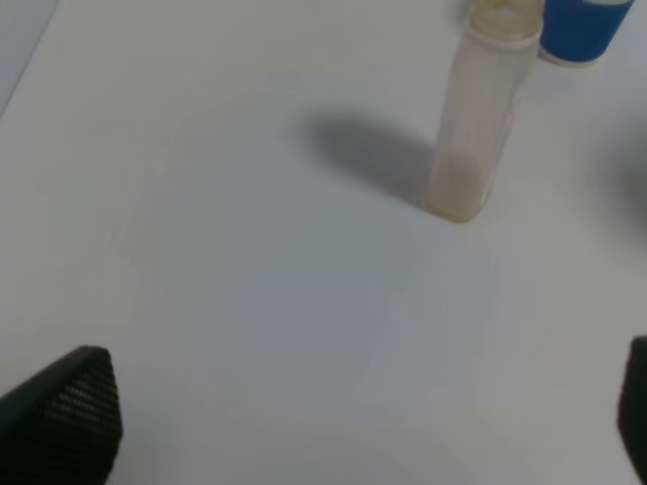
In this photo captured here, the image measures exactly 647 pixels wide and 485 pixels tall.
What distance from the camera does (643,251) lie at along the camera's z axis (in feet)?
1.278

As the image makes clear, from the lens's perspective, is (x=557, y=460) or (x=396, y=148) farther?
(x=396, y=148)

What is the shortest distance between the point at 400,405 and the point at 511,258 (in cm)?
12.5

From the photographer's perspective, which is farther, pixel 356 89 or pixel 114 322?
pixel 356 89

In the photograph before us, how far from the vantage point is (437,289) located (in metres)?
0.370

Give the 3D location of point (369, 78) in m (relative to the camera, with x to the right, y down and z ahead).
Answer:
(0.038, -0.130, 0.500)

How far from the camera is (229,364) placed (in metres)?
0.337

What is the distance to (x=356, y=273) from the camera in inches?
14.83

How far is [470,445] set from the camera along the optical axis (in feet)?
1.015

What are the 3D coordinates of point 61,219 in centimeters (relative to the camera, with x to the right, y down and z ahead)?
(-17.0, -1.3, 40.4)

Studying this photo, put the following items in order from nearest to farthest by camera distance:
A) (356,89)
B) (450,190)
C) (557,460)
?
(557,460) → (450,190) → (356,89)

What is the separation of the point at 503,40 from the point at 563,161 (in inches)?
6.30

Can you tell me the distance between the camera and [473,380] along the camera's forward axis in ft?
1.089

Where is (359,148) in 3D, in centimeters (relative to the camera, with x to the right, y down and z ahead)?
(2.7, -6.6, 44.8)

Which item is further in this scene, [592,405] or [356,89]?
[356,89]

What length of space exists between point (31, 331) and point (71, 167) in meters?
0.135

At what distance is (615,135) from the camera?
458mm

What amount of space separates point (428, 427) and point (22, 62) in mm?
432

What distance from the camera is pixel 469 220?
0.404 meters

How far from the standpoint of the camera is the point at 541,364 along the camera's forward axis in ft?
1.111

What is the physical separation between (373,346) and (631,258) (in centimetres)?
17.5

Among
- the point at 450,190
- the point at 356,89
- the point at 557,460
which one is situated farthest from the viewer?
the point at 356,89

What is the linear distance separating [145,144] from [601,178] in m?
0.324
